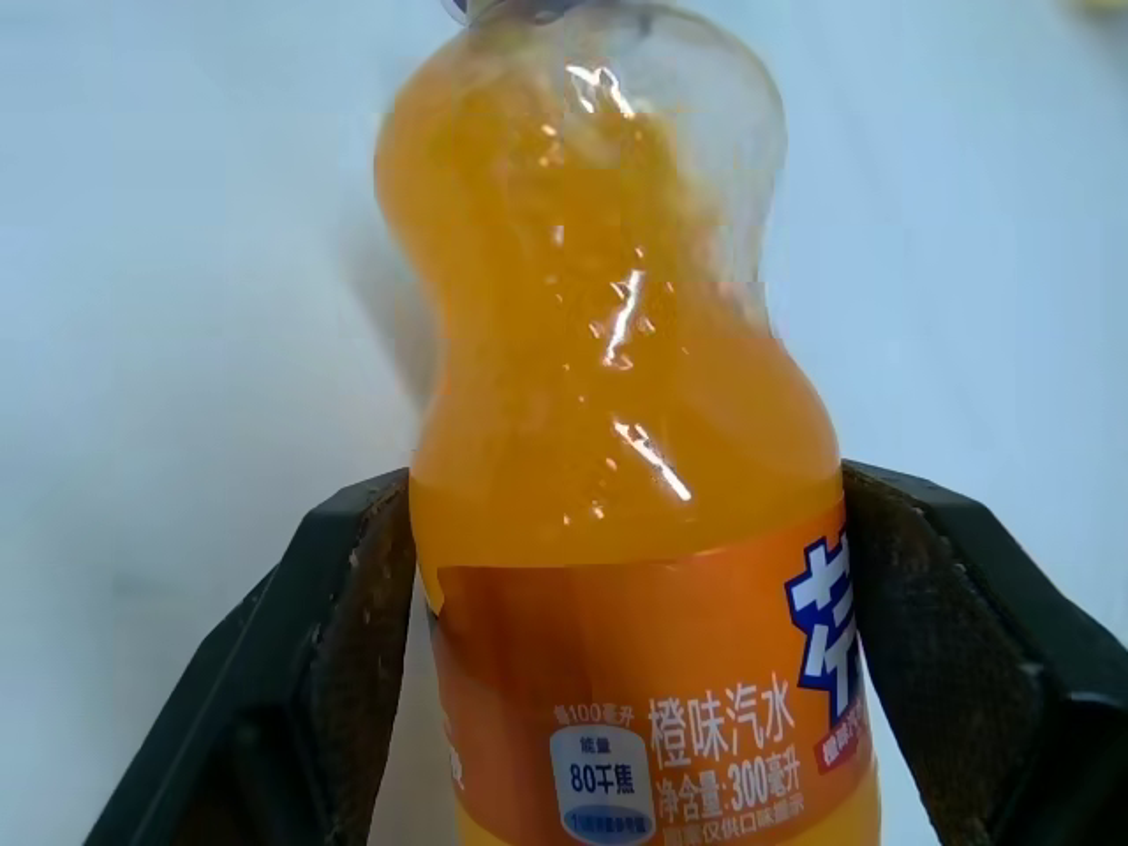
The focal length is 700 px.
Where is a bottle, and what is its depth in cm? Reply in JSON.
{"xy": [628, 474], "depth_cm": 7.5}
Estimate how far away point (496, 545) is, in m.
0.076
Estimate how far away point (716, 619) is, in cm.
7.1
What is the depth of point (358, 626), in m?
0.070
